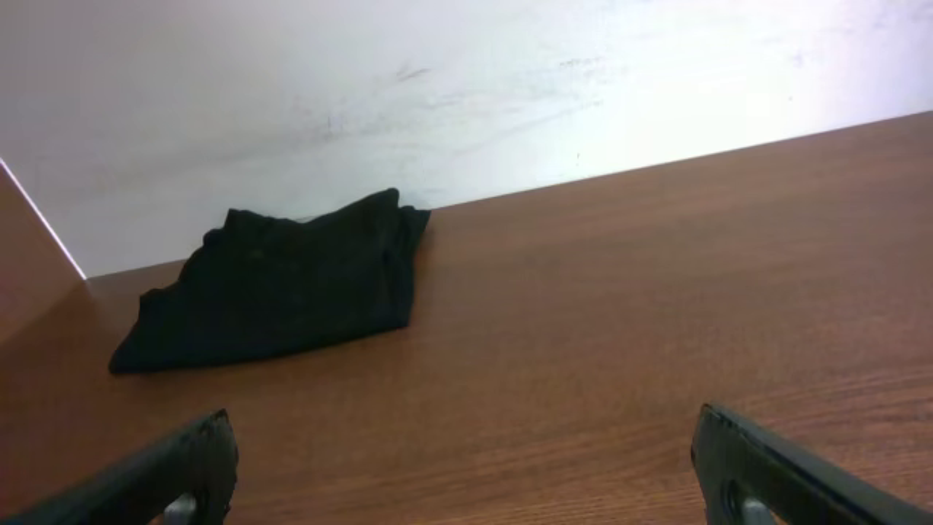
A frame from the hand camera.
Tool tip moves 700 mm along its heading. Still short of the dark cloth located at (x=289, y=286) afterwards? no
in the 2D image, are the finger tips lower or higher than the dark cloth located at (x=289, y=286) lower
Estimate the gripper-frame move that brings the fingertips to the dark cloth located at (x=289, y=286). 7.3 in to the left; 6.5 in down; 14.1 in forward
